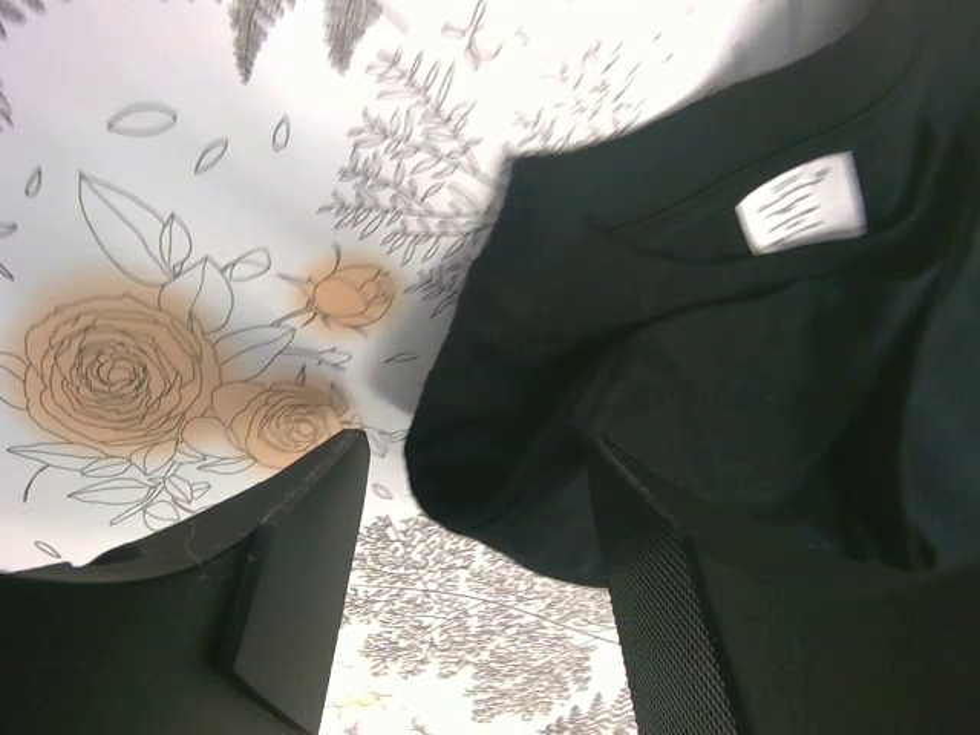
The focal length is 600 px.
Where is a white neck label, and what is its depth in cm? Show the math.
Position in the image: (812, 205)
Edges: (738, 217), (860, 192)
Size in the image = √((860 - 738)² + (217 - 192)²) = 125 px
Real size ≈ 3.5 cm
Depth = focal length × real size / size in the image = 600 × 3.5 / 125 = 16.8 cm
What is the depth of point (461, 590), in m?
0.204
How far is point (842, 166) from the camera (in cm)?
16.0
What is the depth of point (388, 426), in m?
0.167
